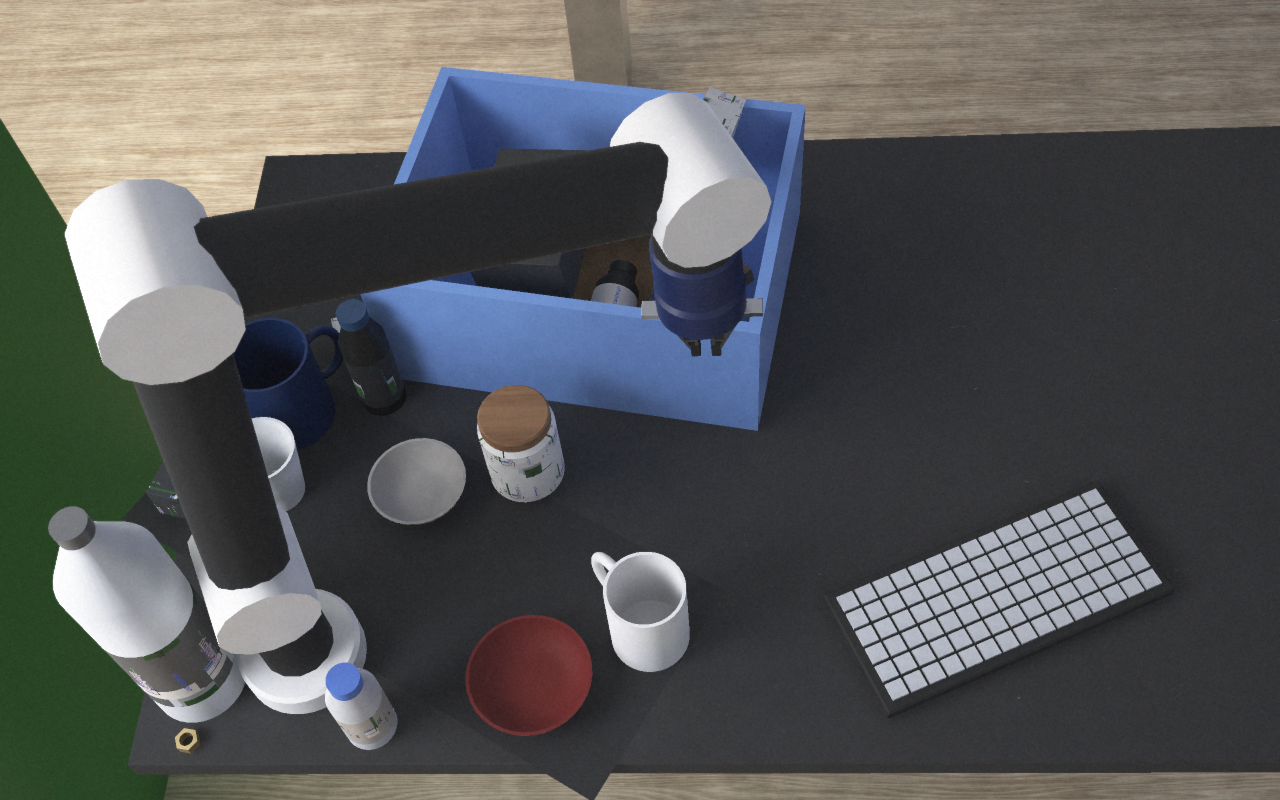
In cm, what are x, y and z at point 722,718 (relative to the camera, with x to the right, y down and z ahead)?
(7.5, 29.1, 125.5)

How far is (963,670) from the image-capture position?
1.252m

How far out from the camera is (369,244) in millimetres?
887

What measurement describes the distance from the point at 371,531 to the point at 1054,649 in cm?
67.1

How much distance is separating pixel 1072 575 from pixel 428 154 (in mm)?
782

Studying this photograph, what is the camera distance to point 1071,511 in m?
1.330

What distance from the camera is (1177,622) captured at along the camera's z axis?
1.279 meters

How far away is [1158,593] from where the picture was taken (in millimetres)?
1281

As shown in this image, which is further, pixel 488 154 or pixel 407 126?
pixel 407 126

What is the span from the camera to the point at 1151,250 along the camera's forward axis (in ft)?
4.984

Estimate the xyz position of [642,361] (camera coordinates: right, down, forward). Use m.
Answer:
(0.002, -0.038, 1.359)

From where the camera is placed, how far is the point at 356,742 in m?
1.246

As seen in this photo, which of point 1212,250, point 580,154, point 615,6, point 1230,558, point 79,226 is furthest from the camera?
point 615,6

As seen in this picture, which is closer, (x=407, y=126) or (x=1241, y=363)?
(x=1241, y=363)

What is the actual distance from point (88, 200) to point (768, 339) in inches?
28.27

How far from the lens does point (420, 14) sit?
3.033 m

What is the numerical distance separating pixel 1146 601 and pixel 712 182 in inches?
24.75
